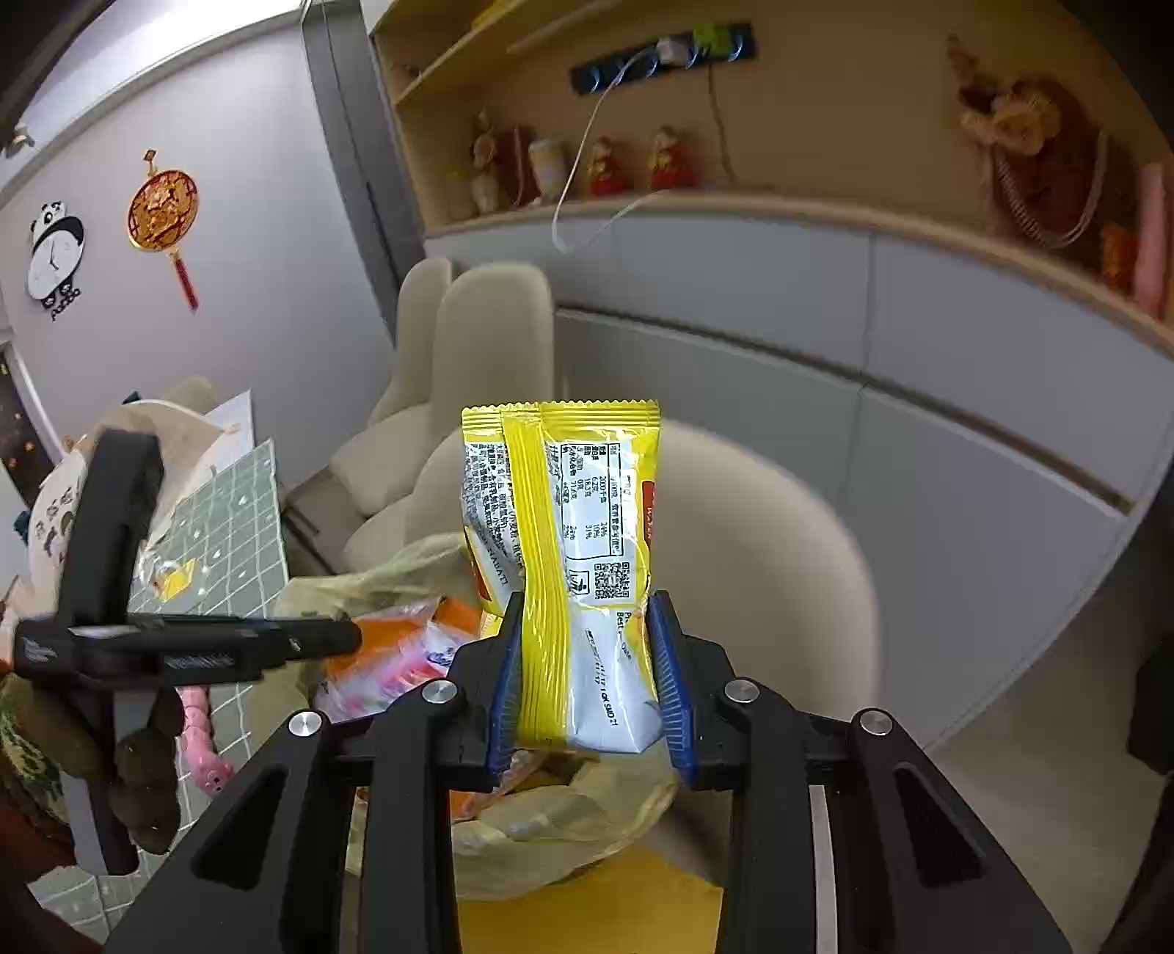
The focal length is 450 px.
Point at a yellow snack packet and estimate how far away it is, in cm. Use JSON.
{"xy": [560, 478], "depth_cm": 11.2}
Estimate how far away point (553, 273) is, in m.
0.828
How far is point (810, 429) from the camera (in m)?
0.586
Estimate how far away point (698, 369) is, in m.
0.689
